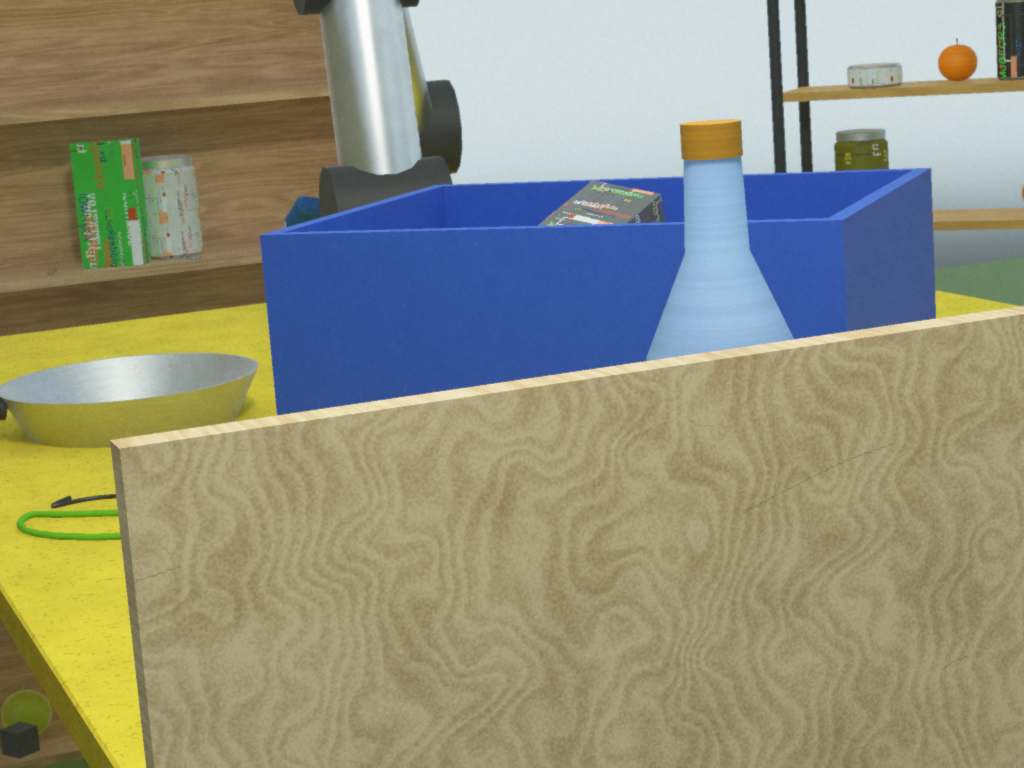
The distance of the pan at (127, 385) from the surface at (348, 363) is about 0.67 metres.
When the surface at (397, 360) and the surface at (75, 365) are compared by distance to the camera, the closer is the surface at (397, 360).
Looking through the camera, the pan at (127, 385) is about 2.01 metres away.
